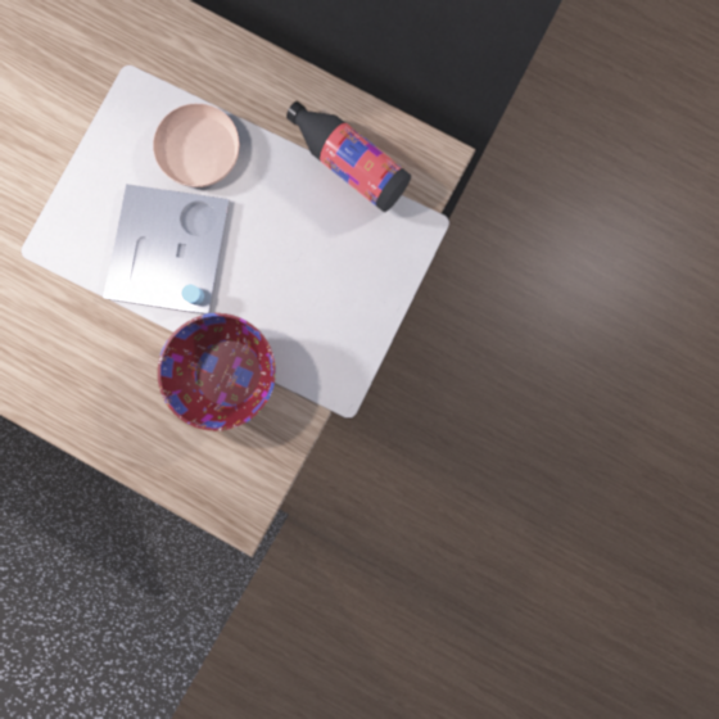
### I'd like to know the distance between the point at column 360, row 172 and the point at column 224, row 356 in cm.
33

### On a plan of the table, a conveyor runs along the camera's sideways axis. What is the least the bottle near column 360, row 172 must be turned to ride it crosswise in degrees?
50

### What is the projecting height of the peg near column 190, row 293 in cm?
2

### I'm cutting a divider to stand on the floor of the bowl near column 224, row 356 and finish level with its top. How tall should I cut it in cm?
6

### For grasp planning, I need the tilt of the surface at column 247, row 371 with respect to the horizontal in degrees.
0

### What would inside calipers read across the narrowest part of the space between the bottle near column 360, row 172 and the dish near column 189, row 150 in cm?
8

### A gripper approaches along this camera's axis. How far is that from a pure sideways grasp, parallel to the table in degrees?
86

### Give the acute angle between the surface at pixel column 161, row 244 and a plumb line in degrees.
90

